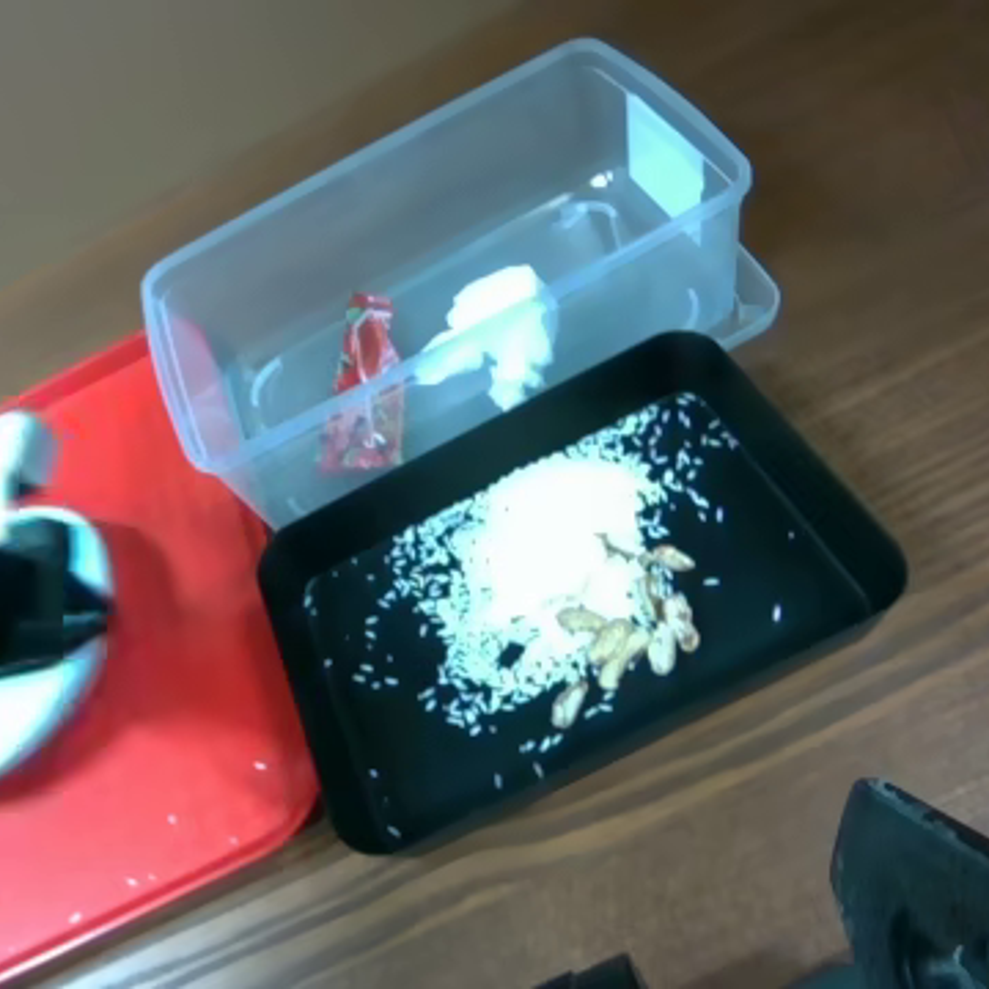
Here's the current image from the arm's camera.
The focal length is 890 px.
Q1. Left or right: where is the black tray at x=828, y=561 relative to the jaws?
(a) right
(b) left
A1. (a)

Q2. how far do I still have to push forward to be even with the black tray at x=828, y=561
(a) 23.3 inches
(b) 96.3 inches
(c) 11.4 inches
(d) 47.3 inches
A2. (c)

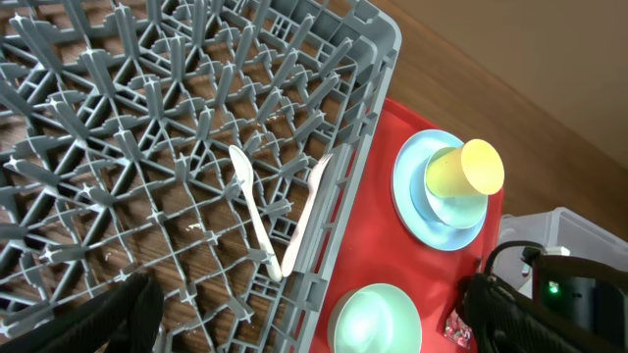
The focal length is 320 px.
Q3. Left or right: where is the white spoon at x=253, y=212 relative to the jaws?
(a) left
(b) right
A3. (a)

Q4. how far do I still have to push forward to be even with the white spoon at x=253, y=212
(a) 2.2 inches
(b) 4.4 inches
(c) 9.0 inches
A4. (c)

